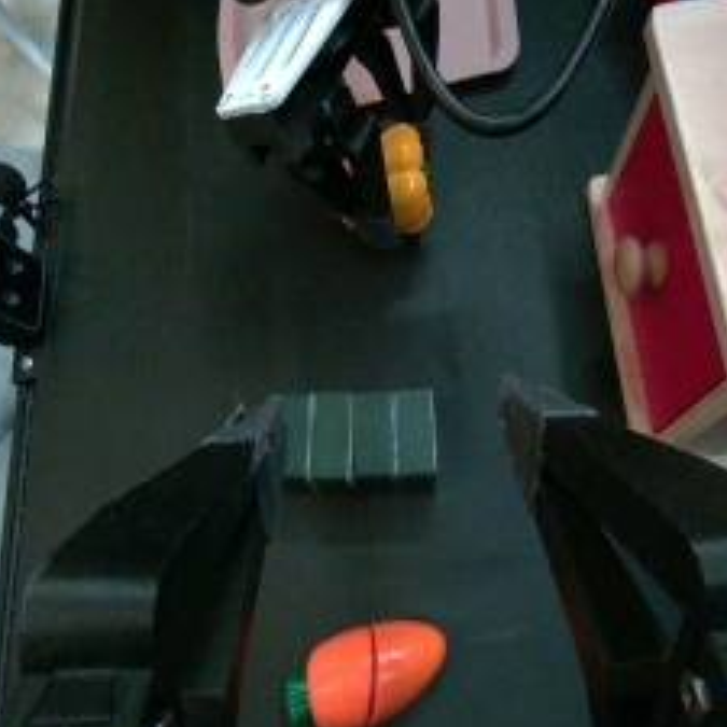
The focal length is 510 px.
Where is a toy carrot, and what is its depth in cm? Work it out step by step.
Position in the image: (369, 673)
Opposite edges: (290, 713), (443, 637)
Span in pixels = sqrt((443 - 290)^2 + (713 - 637)^2) = 171 px
Physical span ≈ 7.9 cm
Distance from the camera = focal length * physical span / span in pixels = 510 * 7.9 / 171 = 23.6 cm
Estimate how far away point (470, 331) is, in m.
0.319
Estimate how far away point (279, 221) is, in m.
0.359
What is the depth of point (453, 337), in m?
0.319
